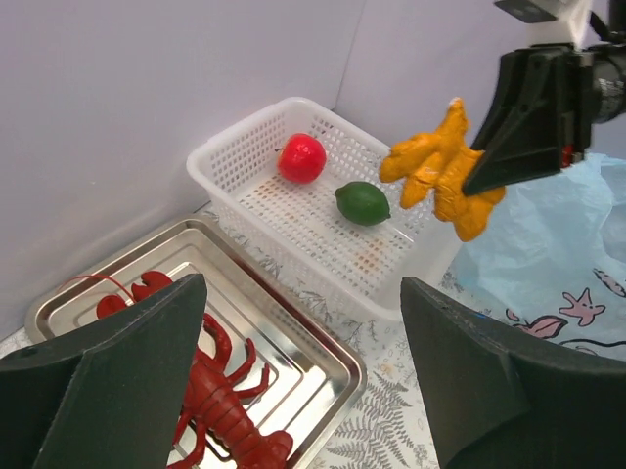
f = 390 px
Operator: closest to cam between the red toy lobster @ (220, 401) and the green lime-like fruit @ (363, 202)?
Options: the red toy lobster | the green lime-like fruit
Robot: the red toy lobster
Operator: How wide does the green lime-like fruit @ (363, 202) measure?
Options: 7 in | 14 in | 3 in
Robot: 3 in
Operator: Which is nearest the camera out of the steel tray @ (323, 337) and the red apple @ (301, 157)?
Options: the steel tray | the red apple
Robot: the steel tray
